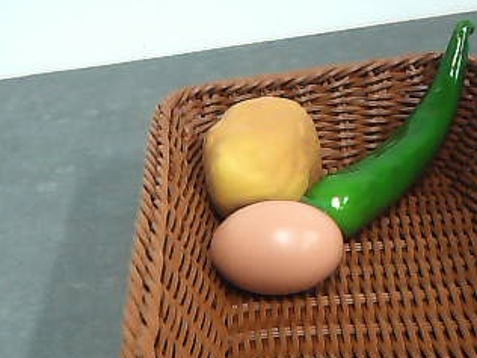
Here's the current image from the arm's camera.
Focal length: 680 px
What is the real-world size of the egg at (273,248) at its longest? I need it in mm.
Around 59 millimetres

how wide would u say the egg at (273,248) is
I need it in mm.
Around 42 millimetres

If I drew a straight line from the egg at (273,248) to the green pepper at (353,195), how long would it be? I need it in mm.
Around 66 millimetres

